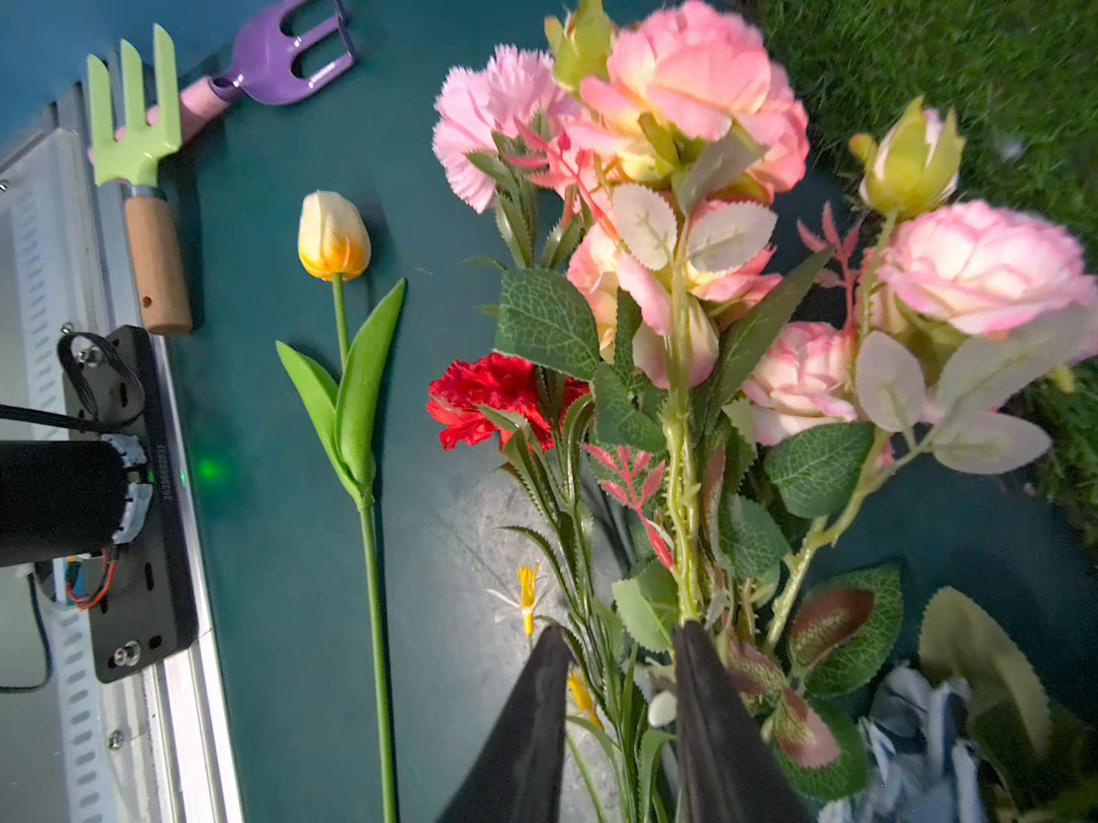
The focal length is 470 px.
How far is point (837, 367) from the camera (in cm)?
14.2
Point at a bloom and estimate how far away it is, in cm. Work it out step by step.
Pixel: (331, 233)
Edge pixels: (334, 192), (334, 274)
Apparent size = 274 - 192 = 82 px
True size: about 4.2 cm
Distance = focal length * true size / apparent size = 470 * 4.2 / 82 = 24.1 cm
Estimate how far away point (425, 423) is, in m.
0.25
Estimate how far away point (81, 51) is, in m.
0.36
